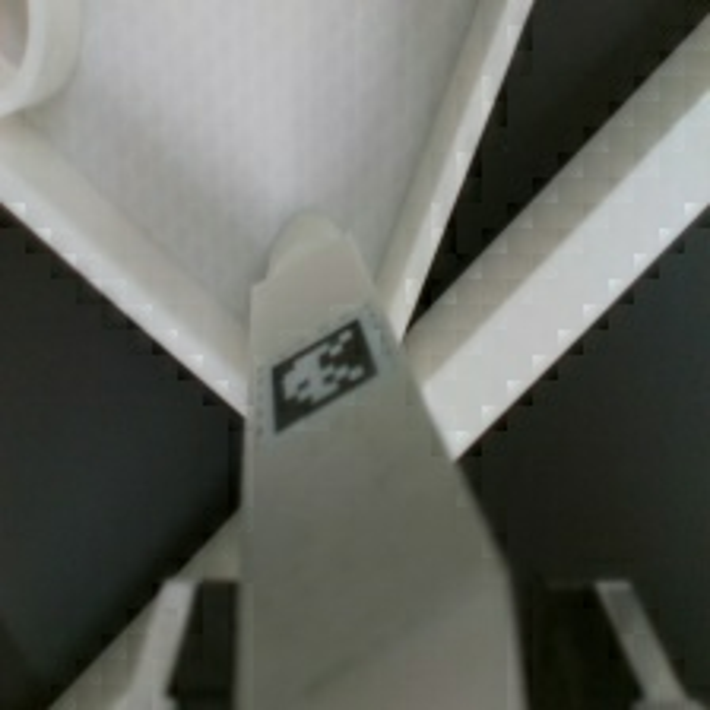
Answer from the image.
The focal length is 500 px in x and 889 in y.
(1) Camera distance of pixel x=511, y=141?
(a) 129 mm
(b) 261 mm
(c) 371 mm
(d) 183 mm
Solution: d
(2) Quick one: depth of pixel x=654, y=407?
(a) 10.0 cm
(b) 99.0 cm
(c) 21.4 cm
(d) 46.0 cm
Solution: c
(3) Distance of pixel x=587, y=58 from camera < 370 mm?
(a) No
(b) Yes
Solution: b
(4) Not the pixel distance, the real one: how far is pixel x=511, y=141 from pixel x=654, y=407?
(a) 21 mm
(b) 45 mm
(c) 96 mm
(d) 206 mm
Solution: c
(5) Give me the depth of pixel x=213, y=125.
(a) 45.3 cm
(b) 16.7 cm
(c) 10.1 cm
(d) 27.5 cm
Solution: b
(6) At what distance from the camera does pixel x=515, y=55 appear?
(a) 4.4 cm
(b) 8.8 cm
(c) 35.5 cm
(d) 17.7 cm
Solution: d
